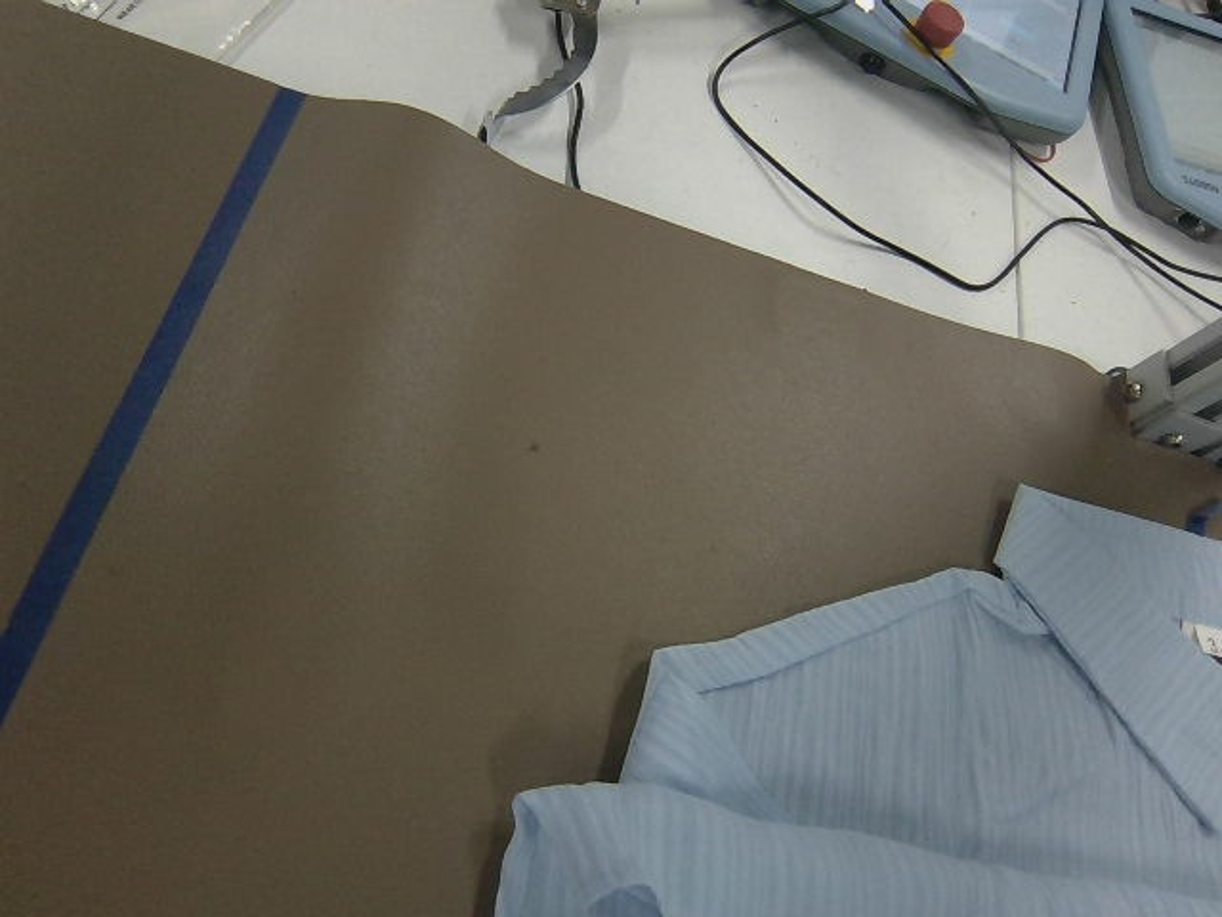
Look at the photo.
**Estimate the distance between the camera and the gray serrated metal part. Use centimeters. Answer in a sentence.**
Looking through the camera, the gray serrated metal part is about 48.9cm away.

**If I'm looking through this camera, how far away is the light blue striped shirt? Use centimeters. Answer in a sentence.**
The photo places the light blue striped shirt at a depth of 31.2cm.

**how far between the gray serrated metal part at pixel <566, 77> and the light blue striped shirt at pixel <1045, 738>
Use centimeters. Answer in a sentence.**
The 3D distance between the gray serrated metal part at pixel <566, 77> and the light blue striped shirt at pixel <1045, 738> comes to 39.8cm.

